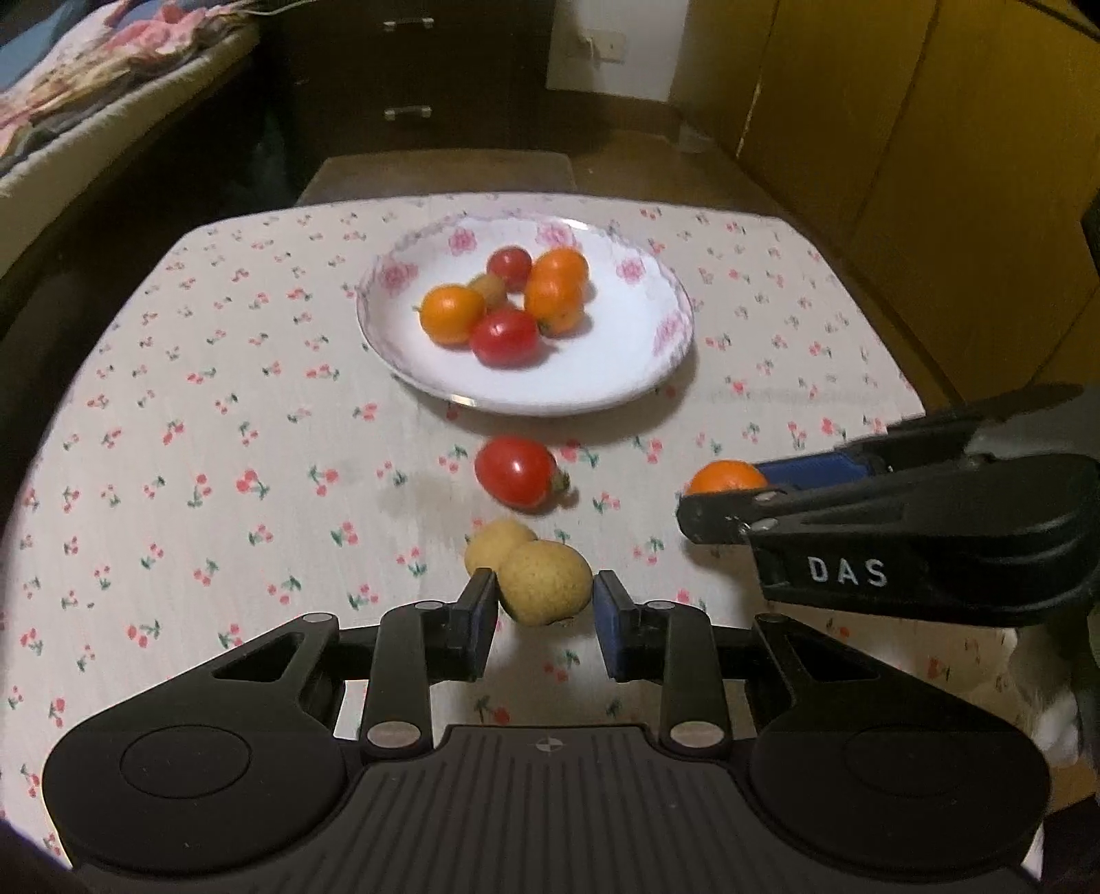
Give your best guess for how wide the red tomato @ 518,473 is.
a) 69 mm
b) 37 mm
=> b)
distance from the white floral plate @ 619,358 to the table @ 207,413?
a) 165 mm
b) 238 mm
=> b)
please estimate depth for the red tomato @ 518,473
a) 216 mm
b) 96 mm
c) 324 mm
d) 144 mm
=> a)
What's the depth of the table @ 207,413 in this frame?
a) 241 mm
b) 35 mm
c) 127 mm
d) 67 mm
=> a)
